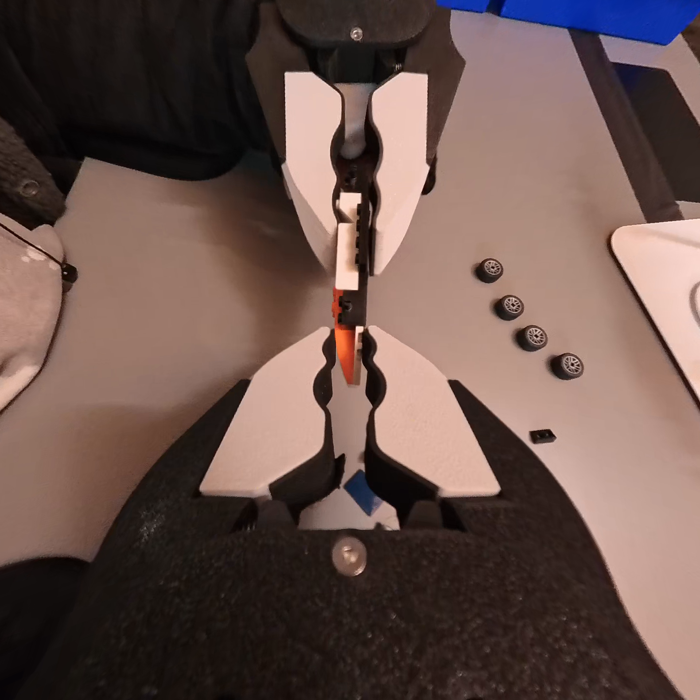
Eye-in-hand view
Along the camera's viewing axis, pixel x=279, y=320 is 23.1 centimetres out.
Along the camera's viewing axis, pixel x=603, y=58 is 41.4 centimetres out.
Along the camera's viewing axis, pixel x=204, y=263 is 24.2 centimetres out.
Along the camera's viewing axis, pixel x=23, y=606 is 14.5 centimetres out.
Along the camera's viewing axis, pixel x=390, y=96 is 13.7 centimetres out.
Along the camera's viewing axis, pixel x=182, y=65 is 21.9 centimetres out.
